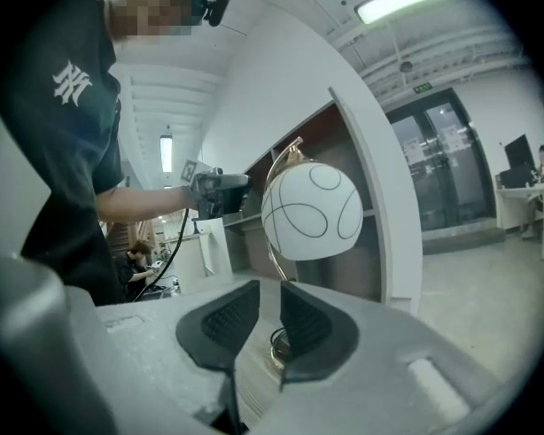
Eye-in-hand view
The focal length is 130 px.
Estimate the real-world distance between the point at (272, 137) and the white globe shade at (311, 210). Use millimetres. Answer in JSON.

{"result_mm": 651}

